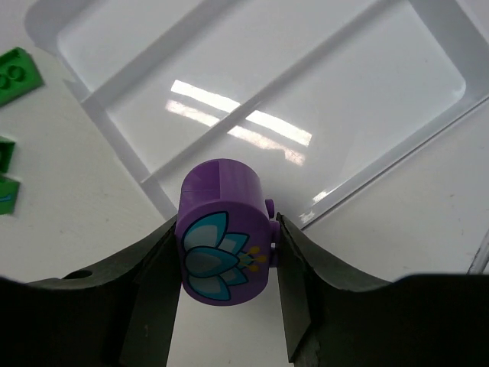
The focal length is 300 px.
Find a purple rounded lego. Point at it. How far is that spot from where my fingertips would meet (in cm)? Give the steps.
Where the fingertips would meet: at (231, 221), depth ≈ 14.9 cm
Purple rounded lego: at (226, 232), depth ≈ 11.5 cm
Forward = object depth - fingertip depth = 11.5 - 14.9 = -3.4 cm
Right of the fingertips ≈ -0.1 cm
Down from the fingertips ≈ 0.1 cm
Straight-line distance = √(forward² + right² + down²) = √((-3.4)² + (-0.1)² + 0.1²) = 3.4 cm
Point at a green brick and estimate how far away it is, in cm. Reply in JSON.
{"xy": [9, 186], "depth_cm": 27.3}
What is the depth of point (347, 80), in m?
0.25
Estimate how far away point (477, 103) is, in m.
0.21
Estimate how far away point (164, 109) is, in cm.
26.3
